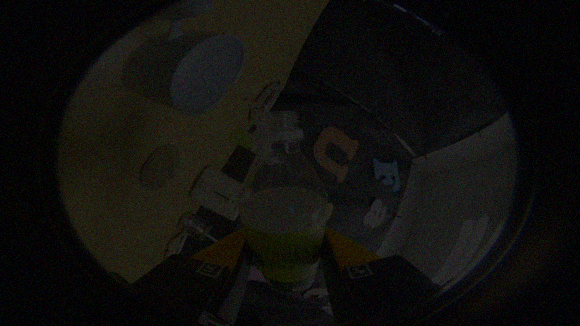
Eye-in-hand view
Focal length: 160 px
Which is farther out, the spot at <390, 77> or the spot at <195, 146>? the spot at <390, 77>
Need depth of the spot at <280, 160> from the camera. around 10.1 centimeters
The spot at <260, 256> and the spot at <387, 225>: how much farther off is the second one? around 89.5 centimeters
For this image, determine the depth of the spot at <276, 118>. around 9.8 centimeters
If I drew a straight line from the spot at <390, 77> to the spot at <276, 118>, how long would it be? around 99.5 centimeters
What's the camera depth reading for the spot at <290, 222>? around 8.9 centimeters
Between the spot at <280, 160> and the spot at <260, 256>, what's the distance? around 9.0 centimeters
